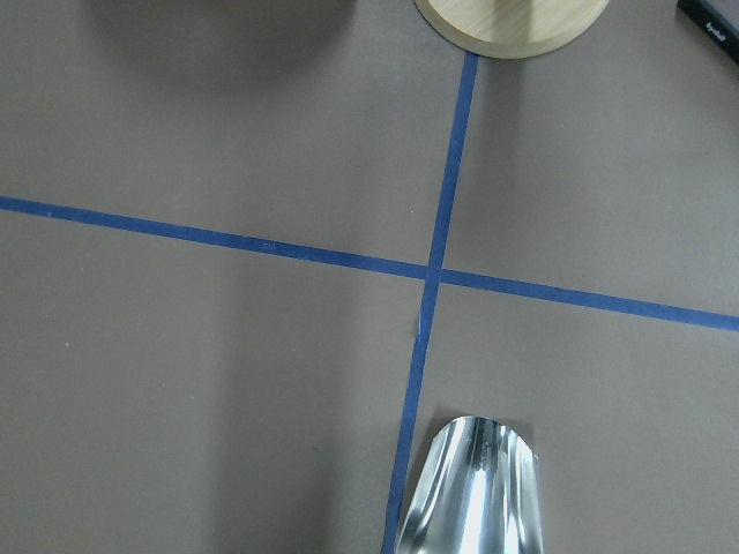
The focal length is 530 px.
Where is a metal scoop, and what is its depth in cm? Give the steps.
Position in the image: (476, 504)
Edge pixels: (417, 485), (538, 485)
Span in the image = 538 - 417 = 121 px
Actual span ≈ 8.4 cm
Distance from the camera = focal length · actual span / span in the image = 530 · 8.4 / 121 = 36.8 cm
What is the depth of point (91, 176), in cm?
40.0
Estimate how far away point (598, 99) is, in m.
0.381
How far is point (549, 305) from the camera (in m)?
0.382
